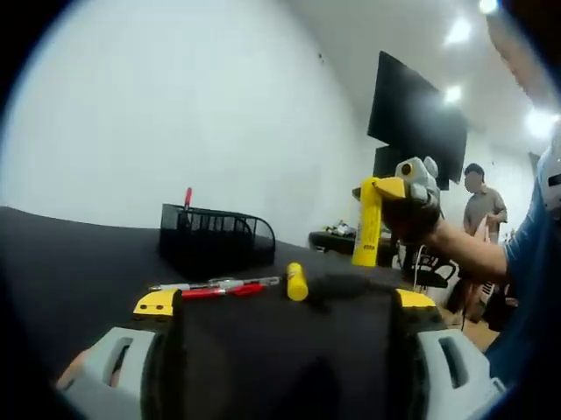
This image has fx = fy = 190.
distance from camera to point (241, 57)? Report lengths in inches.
24.5in
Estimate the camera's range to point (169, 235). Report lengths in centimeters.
28.2cm
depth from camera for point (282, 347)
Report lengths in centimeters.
13.3cm
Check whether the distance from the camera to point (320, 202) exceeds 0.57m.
yes
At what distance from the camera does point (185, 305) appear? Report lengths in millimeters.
163mm
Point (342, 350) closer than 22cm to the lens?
yes
